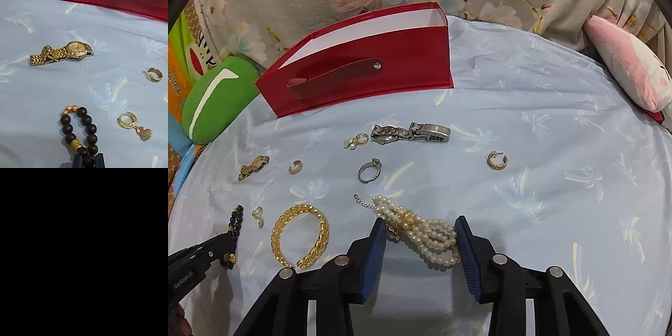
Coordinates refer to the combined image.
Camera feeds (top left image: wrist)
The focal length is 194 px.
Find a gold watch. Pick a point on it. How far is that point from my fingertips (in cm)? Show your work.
Where the fingertips would meet: pixel (87, 159), depth: about 13.1 cm
Gold watch: pixel (61, 52), depth: about 18.7 cm
Forward = object depth - fingertip depth = 18.7 - 13.1 = 5.6 cm
Right of the fingertips: about -2.6 cm
Down from the fingertips: about -9.1 cm
Straight-line distance = sqrt(forward^2 + right^2 + down^2) = sqrt(5.6^2 + (-2.6)^2 + (-9.1)^2) = 11.0 cm
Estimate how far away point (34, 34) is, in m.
0.208
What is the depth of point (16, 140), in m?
0.136
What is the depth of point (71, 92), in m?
0.167
